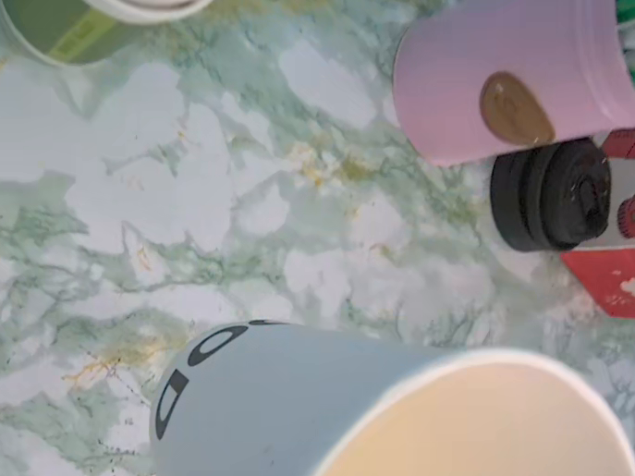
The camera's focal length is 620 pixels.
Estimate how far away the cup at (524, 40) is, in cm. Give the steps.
Physical size ≈ 14.9 cm
Opposite edges: (393, 67), (616, 22)
Apparent size = √((616 − 393)² + (67 − 22)²) = 227 px
Depth = focal length × physical size / apparent size = 620 × 14.9 / 227 = 40.7 cm
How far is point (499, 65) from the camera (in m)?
0.38
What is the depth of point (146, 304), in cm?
35.6
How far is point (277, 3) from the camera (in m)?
0.40
